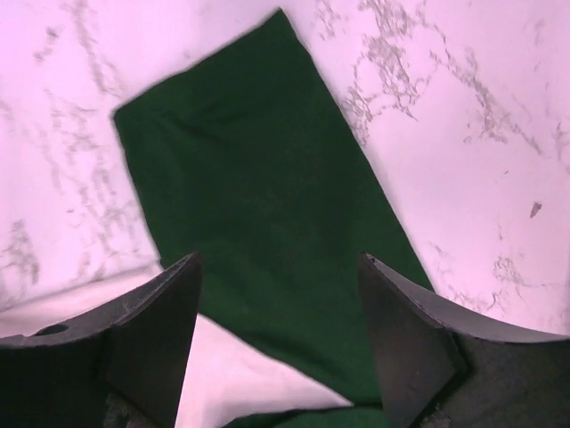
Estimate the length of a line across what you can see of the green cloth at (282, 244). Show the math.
Physical span: about 31.8 cm
Edge pixels: (187, 70), (369, 403)
Span in the image = sqrt((369 - 187)^2 + (403 - 70)^2) = 379 px
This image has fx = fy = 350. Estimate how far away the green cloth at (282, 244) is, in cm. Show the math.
Depth = focal length * physical span / span in the image = 350 * 31.8 / 379 = 29.4 cm
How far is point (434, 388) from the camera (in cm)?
7.5
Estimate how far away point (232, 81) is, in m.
0.29
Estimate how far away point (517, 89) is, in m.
0.27
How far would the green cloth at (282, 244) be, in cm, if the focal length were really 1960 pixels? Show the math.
Depth = focal length * physical span / span in the image = 1960 * 31.8 / 379 = 164.5 cm
